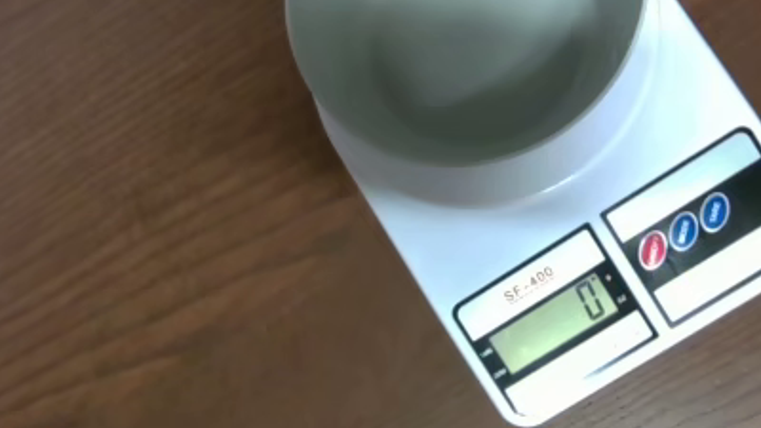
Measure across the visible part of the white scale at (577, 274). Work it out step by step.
Real size ≈ 15.0 cm
Edge pixels: (417, 279), (734, 86)
Size in pixels = √((734 − 417)² + (279 − 86)²) = 371 px
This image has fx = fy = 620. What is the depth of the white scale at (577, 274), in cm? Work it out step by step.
Depth = focal length × real size ÷ size in pixels = 620 × 15.0 ÷ 371 = 25.1 cm
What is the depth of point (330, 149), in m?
0.291
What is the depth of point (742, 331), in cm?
26.3
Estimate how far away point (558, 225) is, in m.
0.254
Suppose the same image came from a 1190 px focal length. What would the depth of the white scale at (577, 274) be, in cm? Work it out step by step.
Depth = focal length × real size ÷ size in pixels = 1190 × 15.0 ÷ 371 = 48.1 cm
